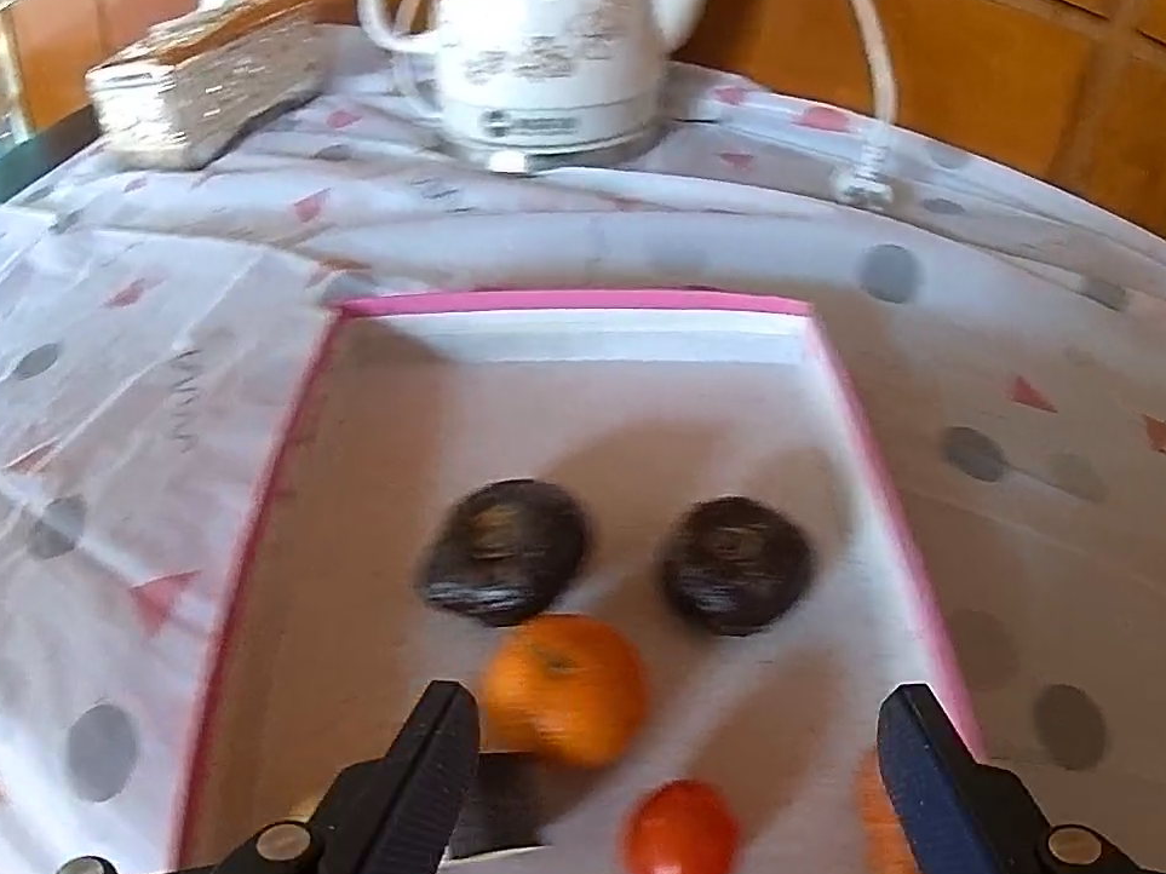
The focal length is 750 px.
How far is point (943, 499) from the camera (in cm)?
26.1
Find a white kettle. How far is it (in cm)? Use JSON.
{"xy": [557, 21], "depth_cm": 35.0}
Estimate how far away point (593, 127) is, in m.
0.407
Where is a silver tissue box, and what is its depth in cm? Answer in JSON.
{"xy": [173, 97], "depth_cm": 37.6}
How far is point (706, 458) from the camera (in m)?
0.259
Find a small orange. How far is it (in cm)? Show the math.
Position in the image: (563, 688)
Edge pixels: (489, 665), (646, 708)
Apparent span = √((646 − 489)² + (708 − 665)²) = 163 px
Actual span ≈ 3.8 cm
Depth = focal length × actual span / apparent span = 750 × 3.8 / 163 = 17.5 cm
